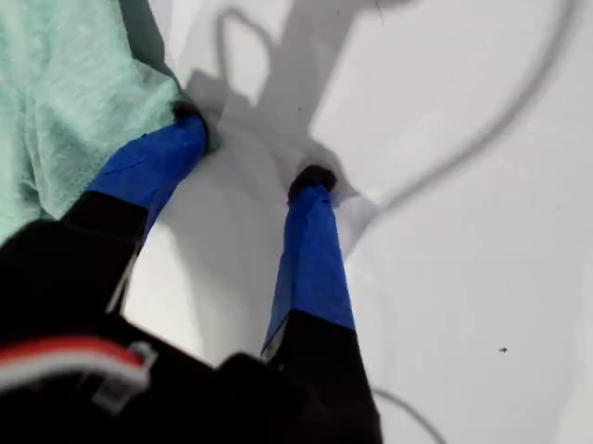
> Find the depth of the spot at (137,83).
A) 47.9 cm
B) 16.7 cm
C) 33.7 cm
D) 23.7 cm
B
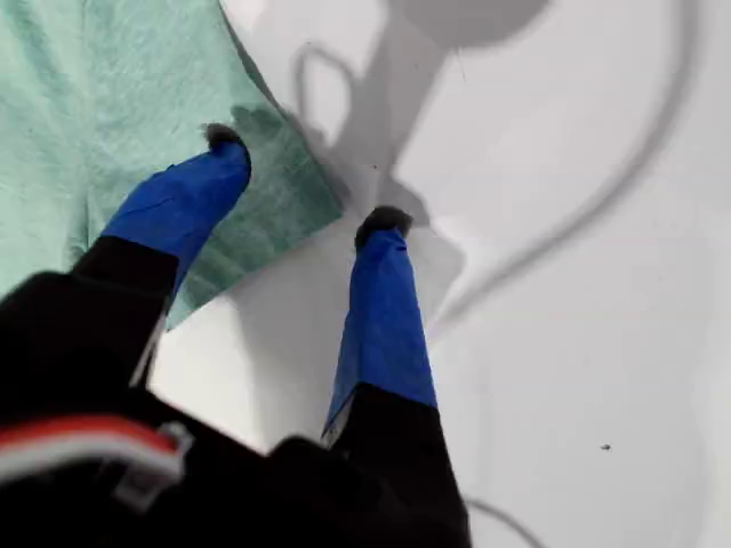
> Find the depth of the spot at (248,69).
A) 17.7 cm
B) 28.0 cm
A
